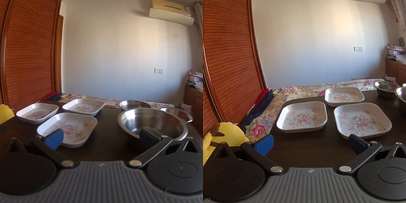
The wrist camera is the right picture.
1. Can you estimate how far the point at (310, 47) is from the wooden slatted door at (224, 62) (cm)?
Around 153.5 cm, point to point.
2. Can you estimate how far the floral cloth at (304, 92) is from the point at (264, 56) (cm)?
Around 129.2 cm, point to point.
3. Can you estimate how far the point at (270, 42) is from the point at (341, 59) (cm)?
Around 131.6 cm, point to point.
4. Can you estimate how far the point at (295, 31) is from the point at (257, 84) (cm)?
Around 127.0 cm, point to point.
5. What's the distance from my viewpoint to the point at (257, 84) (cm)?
Around 113.8 cm.
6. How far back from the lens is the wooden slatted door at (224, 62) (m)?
I'd estimate 0.665 m.
